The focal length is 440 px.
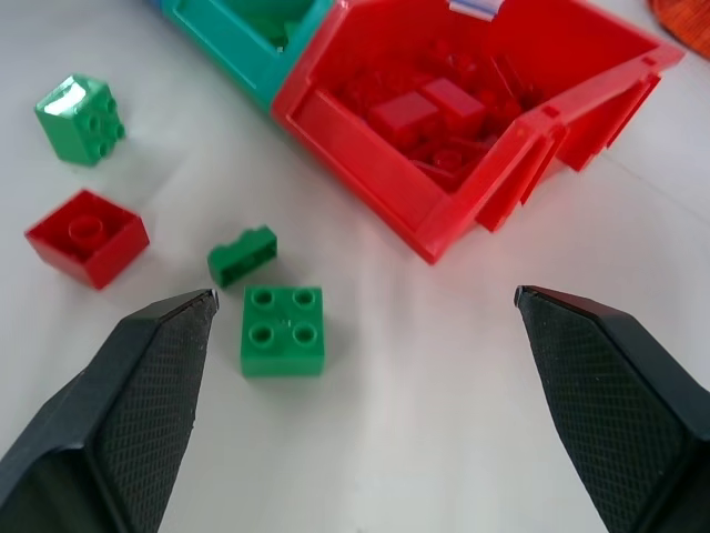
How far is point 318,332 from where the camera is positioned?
0.17 metres

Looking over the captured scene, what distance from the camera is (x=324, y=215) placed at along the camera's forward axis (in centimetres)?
23.7

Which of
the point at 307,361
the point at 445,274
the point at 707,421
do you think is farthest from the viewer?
the point at 445,274

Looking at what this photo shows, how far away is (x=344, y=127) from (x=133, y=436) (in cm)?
18.1

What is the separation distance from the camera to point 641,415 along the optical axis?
2.46 inches

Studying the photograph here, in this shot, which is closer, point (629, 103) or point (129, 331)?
point (129, 331)

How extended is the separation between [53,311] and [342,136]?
0.15 m

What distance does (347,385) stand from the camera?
0.595ft

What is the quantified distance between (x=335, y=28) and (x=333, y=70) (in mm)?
22

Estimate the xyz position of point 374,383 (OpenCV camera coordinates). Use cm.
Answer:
(1.1, 5.0, 18.4)

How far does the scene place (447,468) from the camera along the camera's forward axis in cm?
16.9

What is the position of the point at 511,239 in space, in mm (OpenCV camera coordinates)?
(91, -15, 245)

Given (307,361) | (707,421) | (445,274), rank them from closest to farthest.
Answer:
(707,421)
(307,361)
(445,274)

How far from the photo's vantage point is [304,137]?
0.734ft

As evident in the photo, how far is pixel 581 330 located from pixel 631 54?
0.810 ft

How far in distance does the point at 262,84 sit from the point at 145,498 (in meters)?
0.22

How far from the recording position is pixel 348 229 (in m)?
0.23

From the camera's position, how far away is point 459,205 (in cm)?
18.6

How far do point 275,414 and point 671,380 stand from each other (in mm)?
138

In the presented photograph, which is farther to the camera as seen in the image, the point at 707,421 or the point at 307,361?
the point at 307,361

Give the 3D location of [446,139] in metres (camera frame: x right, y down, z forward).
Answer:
(0.052, -0.067, 0.232)

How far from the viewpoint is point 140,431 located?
64mm
